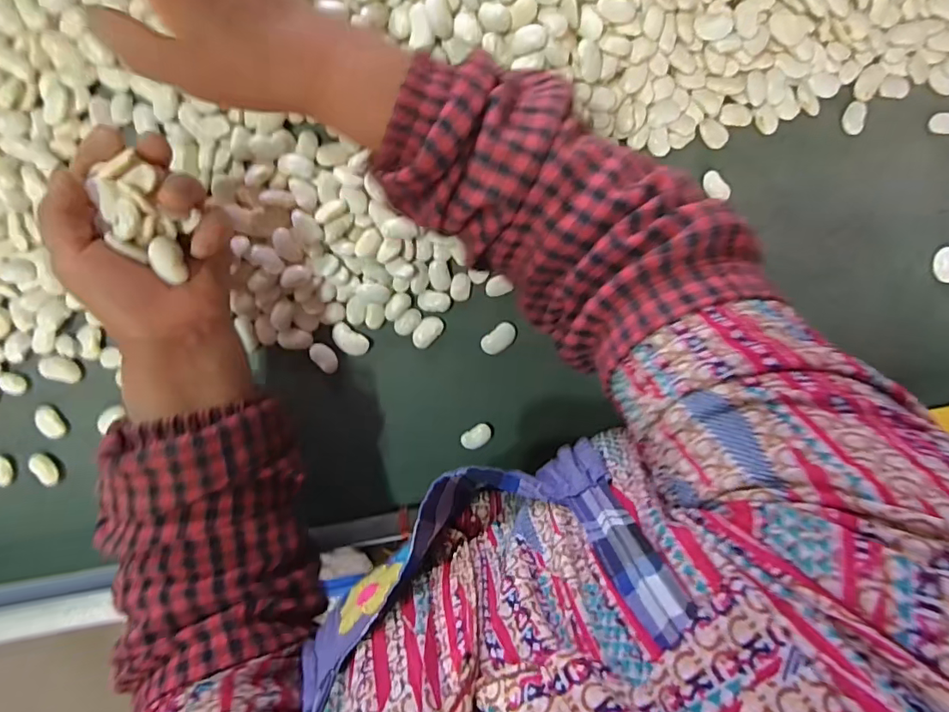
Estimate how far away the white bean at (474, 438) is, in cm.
41.0
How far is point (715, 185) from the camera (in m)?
0.390
